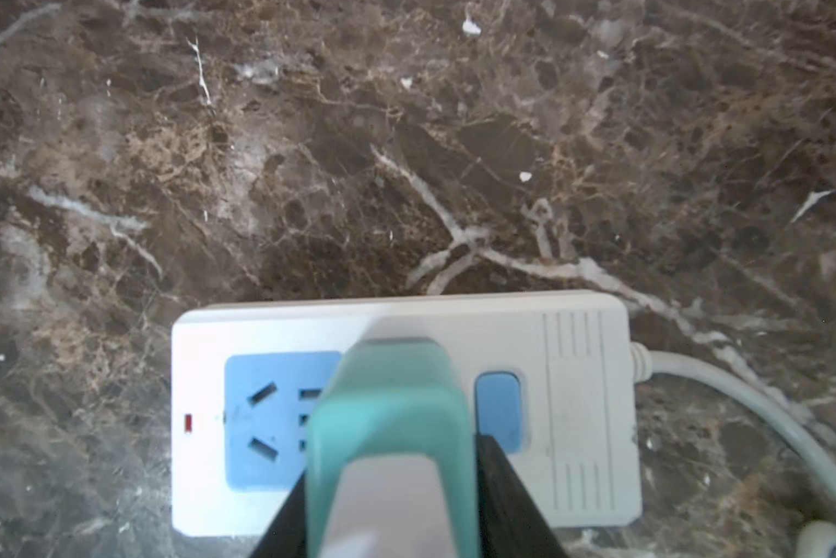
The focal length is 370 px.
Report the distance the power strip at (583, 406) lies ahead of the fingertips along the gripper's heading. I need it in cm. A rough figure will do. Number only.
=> 1
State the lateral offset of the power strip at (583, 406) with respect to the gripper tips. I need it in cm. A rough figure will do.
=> right 5
